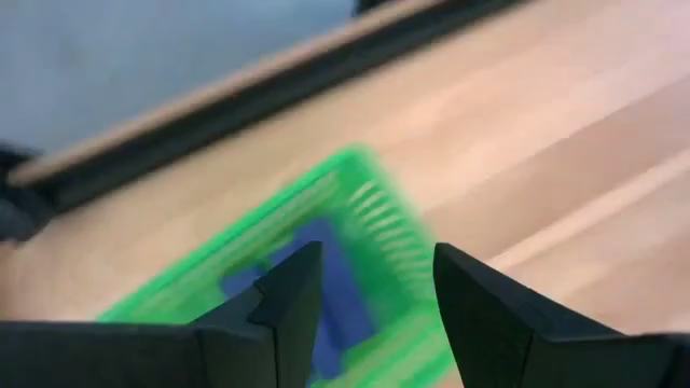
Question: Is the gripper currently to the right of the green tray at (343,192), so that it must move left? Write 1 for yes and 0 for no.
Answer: 1

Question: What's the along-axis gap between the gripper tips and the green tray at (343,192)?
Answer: Approximately 8.8 centimetres.

